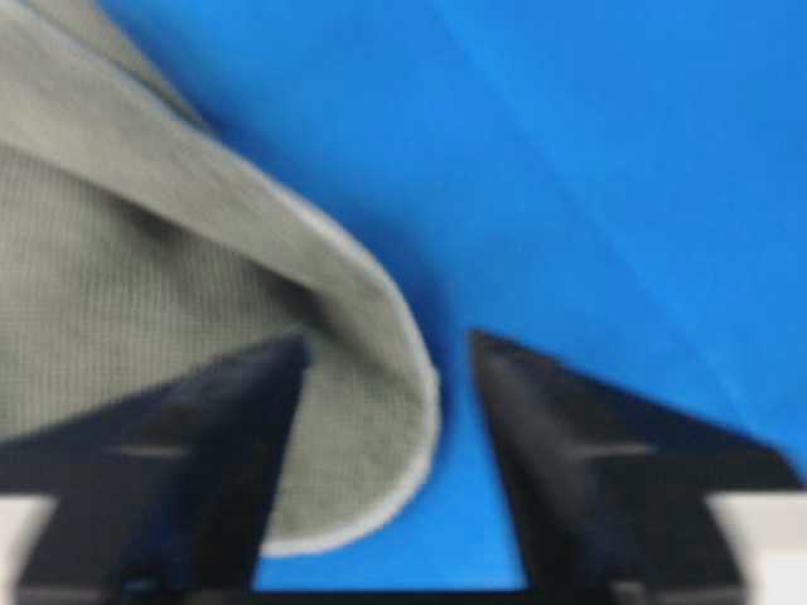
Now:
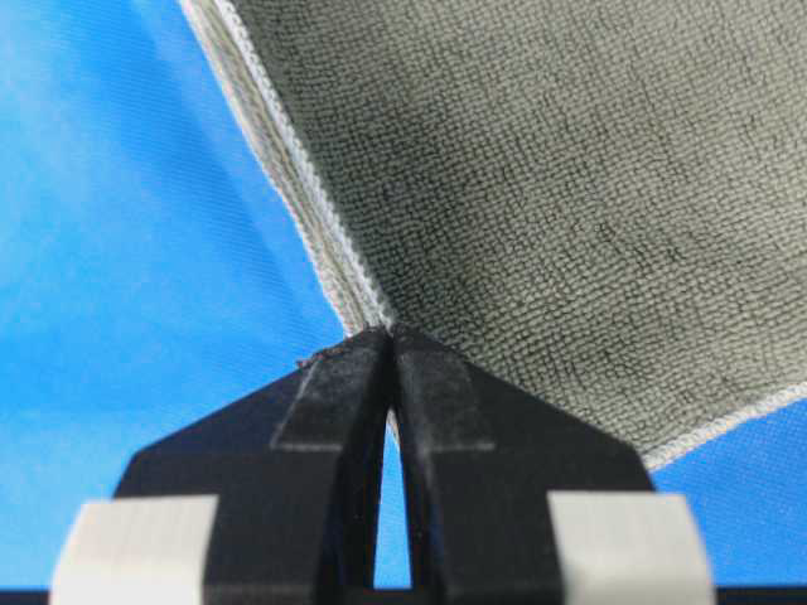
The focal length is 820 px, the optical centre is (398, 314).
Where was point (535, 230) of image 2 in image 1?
out of view
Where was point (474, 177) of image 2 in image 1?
out of view
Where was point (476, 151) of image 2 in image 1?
out of view
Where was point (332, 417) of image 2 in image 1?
on the gripper
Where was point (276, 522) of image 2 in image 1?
on the gripper
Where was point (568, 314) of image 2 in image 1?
out of view
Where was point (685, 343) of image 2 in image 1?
out of view
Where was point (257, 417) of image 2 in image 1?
on the gripper
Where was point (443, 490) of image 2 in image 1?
on the gripper
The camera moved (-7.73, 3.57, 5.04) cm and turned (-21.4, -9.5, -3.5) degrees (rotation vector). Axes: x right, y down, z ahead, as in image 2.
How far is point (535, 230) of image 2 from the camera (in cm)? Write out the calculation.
Match in image 1: out of view, so can't triangulate
Depth: about 19.8 cm
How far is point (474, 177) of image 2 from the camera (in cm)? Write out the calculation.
Match in image 1: out of view, so can't triangulate
Depth: about 20.0 cm
